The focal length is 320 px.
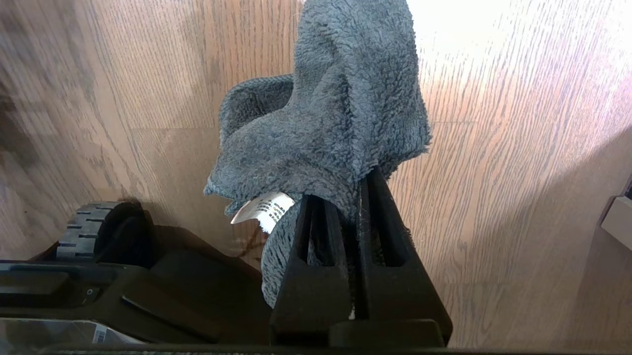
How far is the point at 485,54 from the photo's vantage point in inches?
16.17

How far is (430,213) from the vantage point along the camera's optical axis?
0.520 metres

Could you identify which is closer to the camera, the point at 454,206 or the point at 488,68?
the point at 488,68

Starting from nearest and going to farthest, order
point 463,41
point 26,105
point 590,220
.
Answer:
1. point 463,41
2. point 26,105
3. point 590,220

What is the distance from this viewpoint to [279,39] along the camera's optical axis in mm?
406

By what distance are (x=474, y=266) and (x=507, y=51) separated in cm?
36.6

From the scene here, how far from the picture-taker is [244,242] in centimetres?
55.5

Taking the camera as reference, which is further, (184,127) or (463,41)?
(184,127)

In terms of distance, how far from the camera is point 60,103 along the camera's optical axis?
45.3 cm

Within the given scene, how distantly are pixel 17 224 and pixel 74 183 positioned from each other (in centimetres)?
15.6

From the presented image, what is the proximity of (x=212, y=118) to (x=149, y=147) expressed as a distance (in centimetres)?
11.4

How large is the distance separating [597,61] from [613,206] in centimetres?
24.4

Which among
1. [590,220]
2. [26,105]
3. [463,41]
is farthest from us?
[590,220]

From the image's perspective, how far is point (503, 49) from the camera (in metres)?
0.408

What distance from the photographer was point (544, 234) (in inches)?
21.32

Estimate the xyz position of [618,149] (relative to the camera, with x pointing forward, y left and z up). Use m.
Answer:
(0.477, -0.455, 0.045)

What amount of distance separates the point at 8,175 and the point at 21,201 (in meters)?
0.049

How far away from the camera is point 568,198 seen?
0.511 metres

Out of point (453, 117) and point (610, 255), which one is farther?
point (610, 255)

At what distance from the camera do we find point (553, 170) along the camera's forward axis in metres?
0.488

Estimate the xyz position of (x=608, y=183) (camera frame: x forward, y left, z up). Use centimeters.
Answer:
(50.1, -46.1, -0.7)

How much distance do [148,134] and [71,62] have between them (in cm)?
13.1

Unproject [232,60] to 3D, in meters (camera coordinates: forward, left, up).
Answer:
(0.421, 0.114, 0.159)
